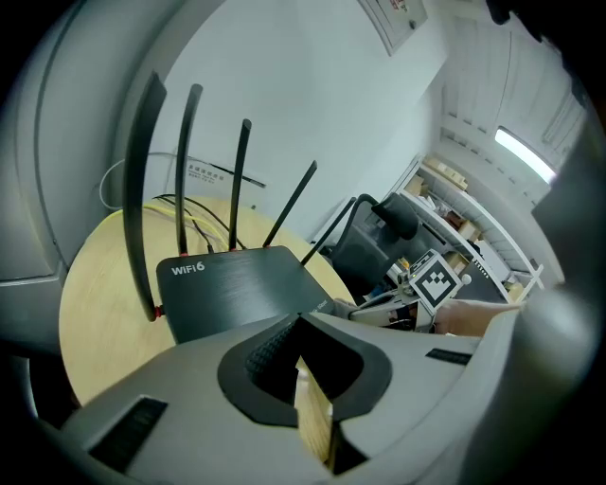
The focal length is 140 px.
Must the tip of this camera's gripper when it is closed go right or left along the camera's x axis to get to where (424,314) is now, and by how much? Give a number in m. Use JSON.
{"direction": "right", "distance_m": 0.175}

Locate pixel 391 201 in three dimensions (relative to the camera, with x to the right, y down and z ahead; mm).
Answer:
(526, -218, 742)

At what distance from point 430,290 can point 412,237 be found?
0.836 meters

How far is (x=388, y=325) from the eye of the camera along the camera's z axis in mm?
202

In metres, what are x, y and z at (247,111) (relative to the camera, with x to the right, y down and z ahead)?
(-0.151, -0.358, 0.308)

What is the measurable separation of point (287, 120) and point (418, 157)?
207.1 cm

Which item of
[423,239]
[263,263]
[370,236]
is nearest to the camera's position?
[263,263]

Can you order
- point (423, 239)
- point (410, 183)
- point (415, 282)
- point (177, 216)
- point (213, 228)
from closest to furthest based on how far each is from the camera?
point (177, 216), point (415, 282), point (213, 228), point (423, 239), point (410, 183)

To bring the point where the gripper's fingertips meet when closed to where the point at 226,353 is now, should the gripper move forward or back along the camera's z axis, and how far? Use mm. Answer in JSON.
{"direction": "back", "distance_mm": 60}

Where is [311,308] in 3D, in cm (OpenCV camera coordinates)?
(1.7, 11.7, 22.4)

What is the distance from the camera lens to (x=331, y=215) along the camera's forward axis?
900 mm

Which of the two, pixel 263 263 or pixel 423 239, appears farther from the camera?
pixel 423 239

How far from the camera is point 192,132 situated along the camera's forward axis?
0.268 meters

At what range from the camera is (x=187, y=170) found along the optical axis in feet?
1.050

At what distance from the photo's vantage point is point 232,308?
0.148m

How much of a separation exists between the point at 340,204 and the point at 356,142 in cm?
37.3

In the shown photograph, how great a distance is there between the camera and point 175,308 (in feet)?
0.351

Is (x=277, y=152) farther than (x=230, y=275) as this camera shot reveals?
Yes

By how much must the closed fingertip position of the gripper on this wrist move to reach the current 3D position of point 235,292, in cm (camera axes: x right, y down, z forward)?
(-9.3, 1.6, 5.8)

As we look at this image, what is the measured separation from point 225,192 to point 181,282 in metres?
0.362

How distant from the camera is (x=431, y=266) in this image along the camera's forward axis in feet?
0.550

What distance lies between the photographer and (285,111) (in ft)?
1.179

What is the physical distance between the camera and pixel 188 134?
0.086 meters

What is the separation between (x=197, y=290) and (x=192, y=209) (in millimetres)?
241

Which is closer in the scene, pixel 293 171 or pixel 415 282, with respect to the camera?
pixel 415 282

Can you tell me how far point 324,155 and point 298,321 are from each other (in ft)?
2.087

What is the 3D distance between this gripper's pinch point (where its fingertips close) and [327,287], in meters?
0.287
